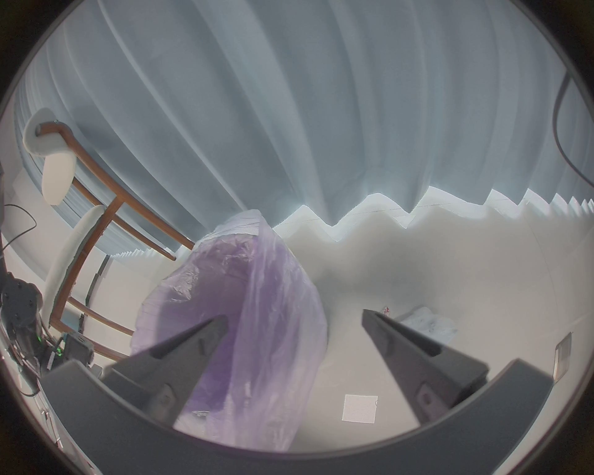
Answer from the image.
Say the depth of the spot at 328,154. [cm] 29.6 cm
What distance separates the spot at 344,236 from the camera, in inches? 17.2 in
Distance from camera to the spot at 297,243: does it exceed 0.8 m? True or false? false
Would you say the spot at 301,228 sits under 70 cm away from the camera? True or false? true
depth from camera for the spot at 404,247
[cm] 34.3 cm
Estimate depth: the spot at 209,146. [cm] 29.8 cm
